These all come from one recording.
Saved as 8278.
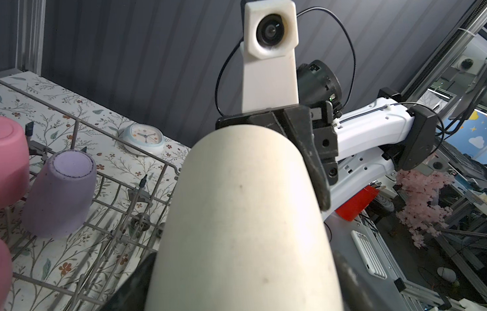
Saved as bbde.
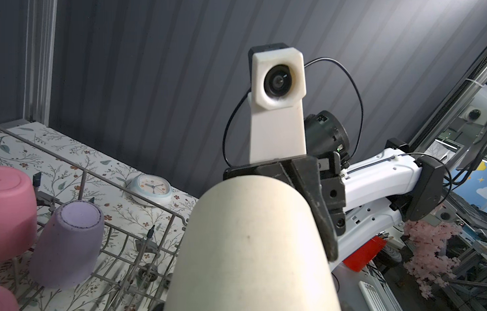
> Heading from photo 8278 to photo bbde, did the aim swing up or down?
Up.
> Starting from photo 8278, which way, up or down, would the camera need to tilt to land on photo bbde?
Up.
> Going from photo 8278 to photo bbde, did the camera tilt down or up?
Up.
